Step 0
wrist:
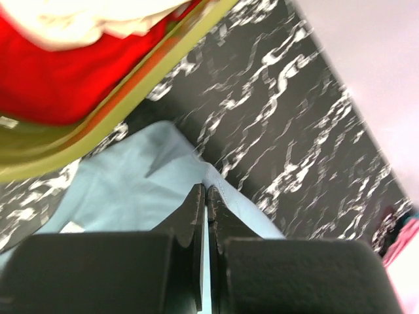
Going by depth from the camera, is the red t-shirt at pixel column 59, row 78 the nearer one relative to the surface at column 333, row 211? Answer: yep
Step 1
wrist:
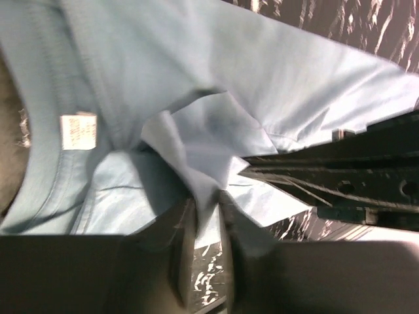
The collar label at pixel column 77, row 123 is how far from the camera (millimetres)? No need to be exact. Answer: 168
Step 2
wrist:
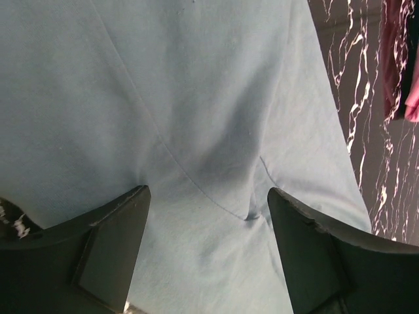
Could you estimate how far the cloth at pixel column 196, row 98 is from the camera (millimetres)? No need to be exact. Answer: 154
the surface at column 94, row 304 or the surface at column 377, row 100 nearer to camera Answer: surface at column 94, row 304
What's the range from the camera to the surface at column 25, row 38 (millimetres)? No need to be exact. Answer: 109
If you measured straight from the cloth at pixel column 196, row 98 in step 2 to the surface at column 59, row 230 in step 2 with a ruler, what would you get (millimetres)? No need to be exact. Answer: 103
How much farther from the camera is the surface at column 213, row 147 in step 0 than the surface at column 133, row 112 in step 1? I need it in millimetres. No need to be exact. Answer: 183
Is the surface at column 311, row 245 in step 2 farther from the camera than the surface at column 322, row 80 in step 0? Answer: nope
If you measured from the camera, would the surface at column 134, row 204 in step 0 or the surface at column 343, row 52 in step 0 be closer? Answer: surface at column 134, row 204 in step 0
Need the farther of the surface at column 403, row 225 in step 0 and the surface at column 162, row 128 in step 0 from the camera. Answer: surface at column 403, row 225 in step 0
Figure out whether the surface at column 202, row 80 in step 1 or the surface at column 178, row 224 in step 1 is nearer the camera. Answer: surface at column 178, row 224 in step 1
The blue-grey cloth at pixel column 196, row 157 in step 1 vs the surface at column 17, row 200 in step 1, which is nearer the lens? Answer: surface at column 17, row 200 in step 1
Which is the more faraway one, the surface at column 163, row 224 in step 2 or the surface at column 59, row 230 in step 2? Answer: surface at column 163, row 224 in step 2
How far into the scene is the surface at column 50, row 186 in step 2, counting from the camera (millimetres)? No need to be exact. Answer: 122
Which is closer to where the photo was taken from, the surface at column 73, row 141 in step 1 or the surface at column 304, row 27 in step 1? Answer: surface at column 73, row 141 in step 1
